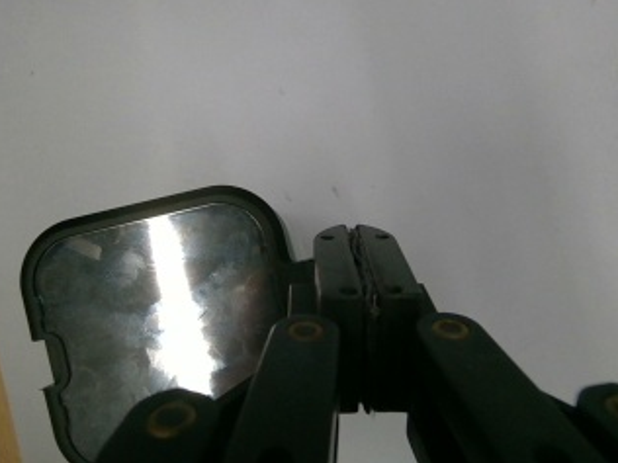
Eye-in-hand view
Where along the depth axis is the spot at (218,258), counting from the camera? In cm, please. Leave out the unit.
11.5
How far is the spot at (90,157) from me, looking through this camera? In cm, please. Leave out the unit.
20.2
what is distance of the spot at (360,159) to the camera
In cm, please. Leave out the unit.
20.2
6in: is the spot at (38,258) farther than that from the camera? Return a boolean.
false
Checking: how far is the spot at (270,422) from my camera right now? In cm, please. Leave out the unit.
5.2
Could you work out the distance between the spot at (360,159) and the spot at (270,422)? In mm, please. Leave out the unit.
164
